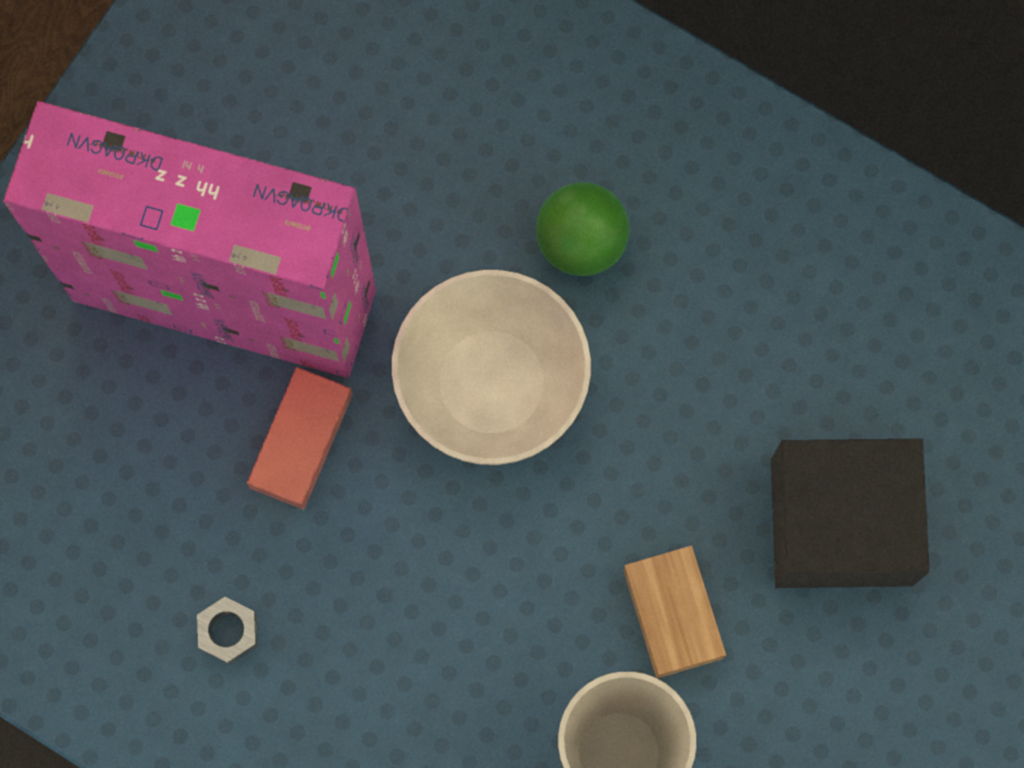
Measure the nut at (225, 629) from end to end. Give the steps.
True span ≈ 3.8 cm
Endpoints: (197, 615), (257, 645)
Span in the image = √((257 − 197)² + (645 − 615)²) = 67 px
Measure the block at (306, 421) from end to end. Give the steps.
True span ≈ 7.5 cm
Endpoints: (274, 497), (325, 378)
Span in the image = √((325 − 274)² + (497 − 378)²) = 129 px
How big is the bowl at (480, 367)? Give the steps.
True span ≈ 11.2 cm
Endpoints: (392, 367), (589, 367)
Span in the image = 589 − 392 = 197 px
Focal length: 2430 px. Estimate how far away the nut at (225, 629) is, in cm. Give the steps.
Depth = focal length × true span / span in the image = 2430 × 3.8 / 67 = 137.8 cm
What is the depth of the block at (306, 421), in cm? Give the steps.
Depth = focal length × true span / span in the image = 2430 × 7.5 / 129 = 141.3 cm
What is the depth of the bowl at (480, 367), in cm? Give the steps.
Depth = focal length × true span / span in the image = 2430 × 11.2 / 197 = 138.2 cm
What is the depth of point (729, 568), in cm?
139.7
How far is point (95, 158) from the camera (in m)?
1.236
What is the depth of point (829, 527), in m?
1.342
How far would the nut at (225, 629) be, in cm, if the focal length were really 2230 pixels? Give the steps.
Depth = focal length × true span / span in the image = 2230 × 3.8 / 67 = 126.5 cm
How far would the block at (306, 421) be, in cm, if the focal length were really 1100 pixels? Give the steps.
Depth = focal length × true span / span in the image = 1100 × 7.5 / 129 = 64.0 cm
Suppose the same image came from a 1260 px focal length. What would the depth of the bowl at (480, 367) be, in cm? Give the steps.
Depth = focal length × true span / span in the image = 1260 × 11.2 / 197 = 71.6 cm
